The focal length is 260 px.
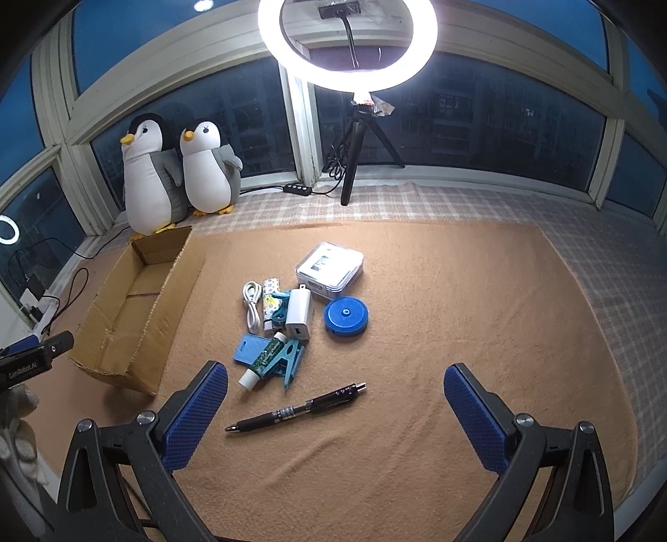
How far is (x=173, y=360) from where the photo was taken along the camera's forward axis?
0.273m

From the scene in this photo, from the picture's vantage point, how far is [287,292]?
1.008 feet

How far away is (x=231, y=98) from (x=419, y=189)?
46.2 centimetres

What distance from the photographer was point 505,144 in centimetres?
45.3

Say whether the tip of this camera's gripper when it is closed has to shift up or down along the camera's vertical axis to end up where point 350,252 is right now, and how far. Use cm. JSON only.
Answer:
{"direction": "up", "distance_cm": 8.4}

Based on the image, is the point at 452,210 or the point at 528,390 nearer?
the point at 528,390

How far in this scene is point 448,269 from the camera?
33.4 cm

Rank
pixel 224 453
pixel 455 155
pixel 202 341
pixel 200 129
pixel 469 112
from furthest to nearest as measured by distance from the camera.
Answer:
pixel 455 155, pixel 469 112, pixel 200 129, pixel 202 341, pixel 224 453

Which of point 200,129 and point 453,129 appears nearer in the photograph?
point 200,129

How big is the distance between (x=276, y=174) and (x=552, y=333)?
0.625 metres

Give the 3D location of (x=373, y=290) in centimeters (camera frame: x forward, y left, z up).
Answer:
(32.2, -4.9, -0.2)

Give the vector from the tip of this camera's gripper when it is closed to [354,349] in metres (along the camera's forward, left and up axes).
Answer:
(0.141, -0.021, -0.028)

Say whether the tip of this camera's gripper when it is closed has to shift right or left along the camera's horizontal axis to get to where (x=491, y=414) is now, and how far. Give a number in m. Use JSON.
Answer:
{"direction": "right", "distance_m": 0.052}

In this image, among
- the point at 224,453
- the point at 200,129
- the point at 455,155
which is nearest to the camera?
the point at 224,453

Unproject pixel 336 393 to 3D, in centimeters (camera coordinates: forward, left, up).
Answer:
(22.9, -0.2, -9.8)

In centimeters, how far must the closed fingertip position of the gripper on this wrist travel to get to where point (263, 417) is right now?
13.9

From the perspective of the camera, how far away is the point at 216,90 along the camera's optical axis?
0.393 m

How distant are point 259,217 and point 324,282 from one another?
0.255 metres

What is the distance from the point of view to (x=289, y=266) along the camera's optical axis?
1.198 feet

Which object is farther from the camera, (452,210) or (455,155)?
(455,155)

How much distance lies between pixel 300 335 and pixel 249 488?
0.172m

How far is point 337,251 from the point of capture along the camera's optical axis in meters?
0.340

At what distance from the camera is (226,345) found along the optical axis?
0.284 meters

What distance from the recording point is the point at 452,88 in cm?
38.0

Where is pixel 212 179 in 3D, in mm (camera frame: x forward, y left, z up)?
(443, 246, 222)

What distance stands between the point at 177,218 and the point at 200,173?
0.138 metres

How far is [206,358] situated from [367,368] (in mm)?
188
